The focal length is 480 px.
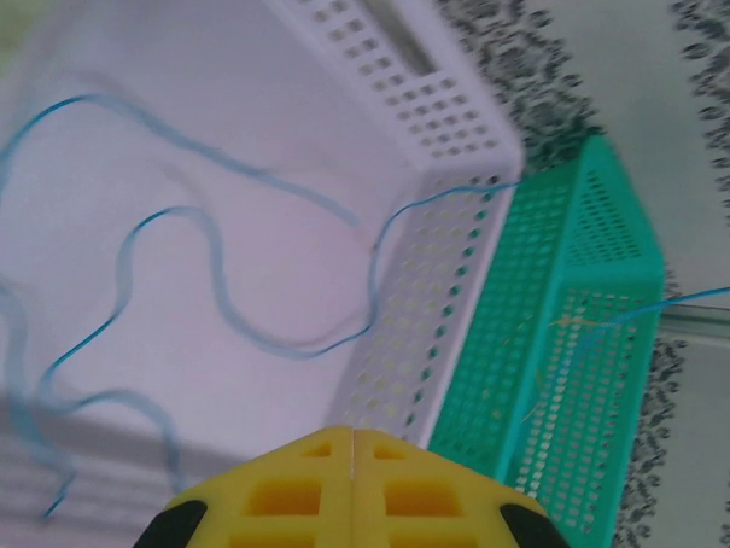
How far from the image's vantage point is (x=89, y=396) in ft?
0.74

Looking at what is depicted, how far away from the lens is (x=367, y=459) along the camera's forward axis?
7.7 cm

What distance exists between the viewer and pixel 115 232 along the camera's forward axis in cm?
22.8

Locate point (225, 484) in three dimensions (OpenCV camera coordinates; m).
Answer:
(-0.020, 0.030, 0.067)

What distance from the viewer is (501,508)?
6.3cm

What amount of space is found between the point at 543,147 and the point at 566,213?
100mm

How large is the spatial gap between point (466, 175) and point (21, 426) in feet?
1.01

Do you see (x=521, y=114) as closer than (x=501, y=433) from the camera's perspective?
No

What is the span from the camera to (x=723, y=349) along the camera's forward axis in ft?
1.96

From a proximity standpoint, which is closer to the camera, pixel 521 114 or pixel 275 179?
pixel 275 179

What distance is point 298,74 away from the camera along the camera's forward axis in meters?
0.30

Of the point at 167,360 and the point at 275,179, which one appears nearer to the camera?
the point at 167,360

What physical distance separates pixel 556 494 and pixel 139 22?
53.8 cm

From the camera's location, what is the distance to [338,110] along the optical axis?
12.66 inches

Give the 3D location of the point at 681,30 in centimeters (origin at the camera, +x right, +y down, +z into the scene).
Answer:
(19.0, -14.6, 29.0)

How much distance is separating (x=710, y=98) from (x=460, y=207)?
0.18 meters

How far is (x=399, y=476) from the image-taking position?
0.235 ft
